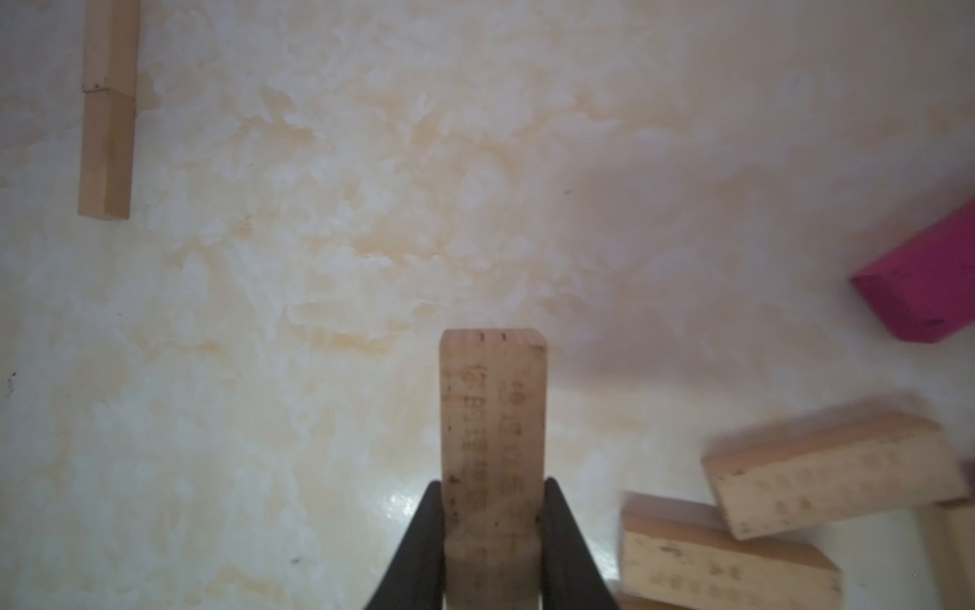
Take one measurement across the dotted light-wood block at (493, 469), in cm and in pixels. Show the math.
Physical size ≈ 2.3 cm
Endpoints: (442, 469), (543, 469)
Apparent size = 543 - 442 = 101 px
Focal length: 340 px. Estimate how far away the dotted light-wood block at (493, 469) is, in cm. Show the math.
Depth = focal length * physical size / apparent size = 340 * 2.3 / 101 = 7.7 cm
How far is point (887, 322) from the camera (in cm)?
13.3
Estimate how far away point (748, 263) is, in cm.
14.7
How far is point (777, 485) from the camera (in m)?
0.131
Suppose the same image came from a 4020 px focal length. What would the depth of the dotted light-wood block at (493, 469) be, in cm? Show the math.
Depth = focal length * physical size / apparent size = 4020 * 2.3 / 101 = 91.5 cm
